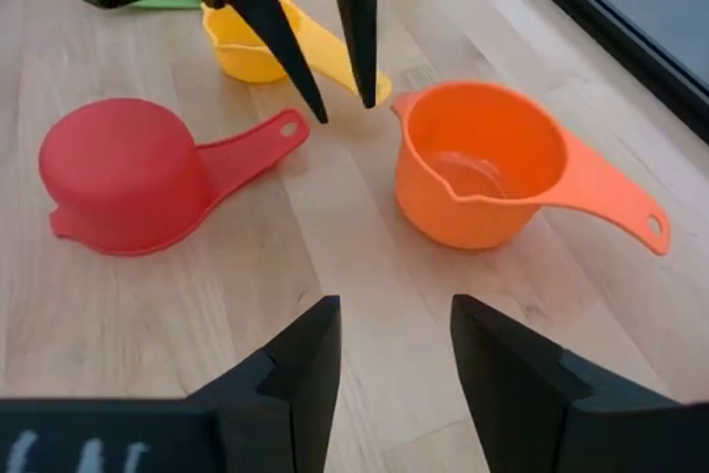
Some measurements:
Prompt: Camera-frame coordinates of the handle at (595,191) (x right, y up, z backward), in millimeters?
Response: [114, 23, -200]

